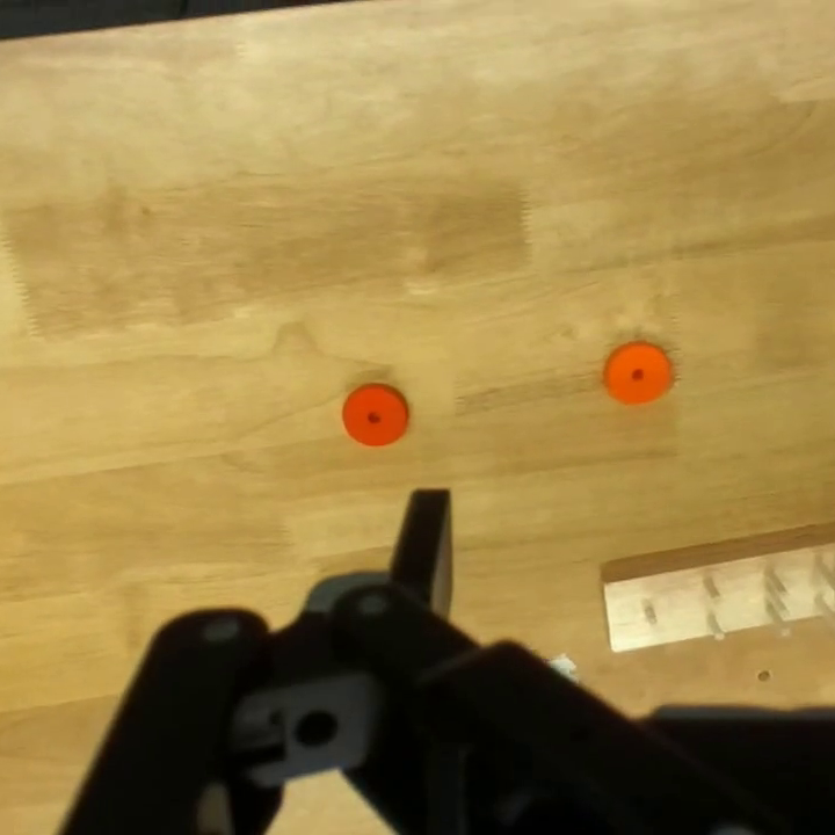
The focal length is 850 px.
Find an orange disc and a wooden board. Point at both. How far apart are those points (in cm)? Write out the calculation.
Orange disc: at (377, 415), depth ≈ 49.4 cm
Wooden board: at (135, 233), depth ≈ 45.5 cm
Gap across the image ≈ 15.7 cm
Depth gap = 49.4 − 45.5 = 3.9 cm
Distance = √(gap across the image² + depth gap²) = √(15.7² + 3.9²) = 16.2 cm
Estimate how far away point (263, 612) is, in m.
0.54
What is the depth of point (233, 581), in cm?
53.2
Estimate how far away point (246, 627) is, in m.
0.11
